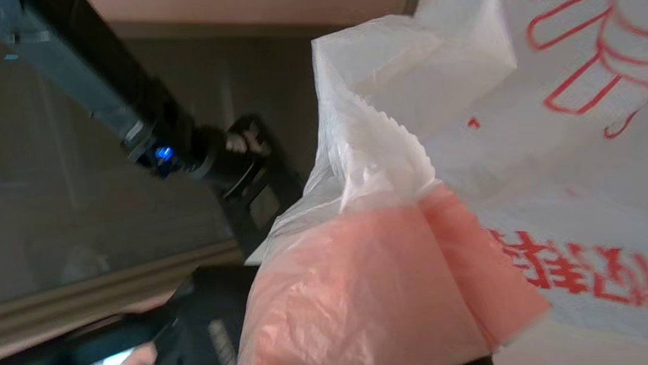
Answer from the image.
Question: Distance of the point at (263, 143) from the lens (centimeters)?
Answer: Approximately 63.9 cm

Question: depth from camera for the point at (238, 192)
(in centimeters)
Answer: Approximately 63.7 cm

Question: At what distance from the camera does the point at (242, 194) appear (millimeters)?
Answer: Approximately 641 mm

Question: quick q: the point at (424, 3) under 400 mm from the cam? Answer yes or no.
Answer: No

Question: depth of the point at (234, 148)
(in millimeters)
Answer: Approximately 605 mm

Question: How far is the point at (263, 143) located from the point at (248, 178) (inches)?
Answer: Approximately 2.5 in

